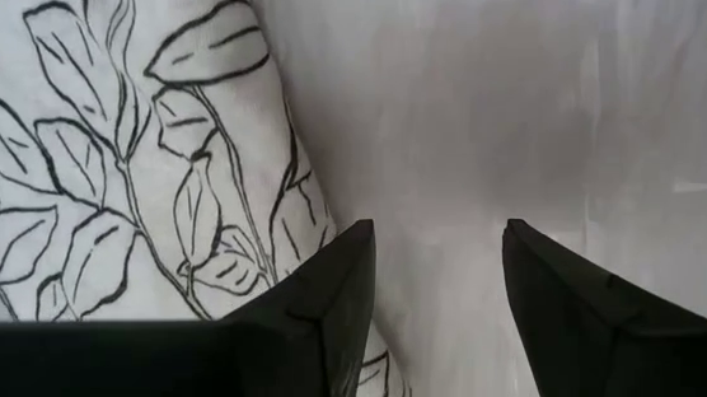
(1) Say the depth of the leaf-print cloth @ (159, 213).
Solution: Looks like 0.123 m.
(2) What's the horizontal offset of the leaf-print cloth from the tool tip in this view?
Solution: 0.082 m left.
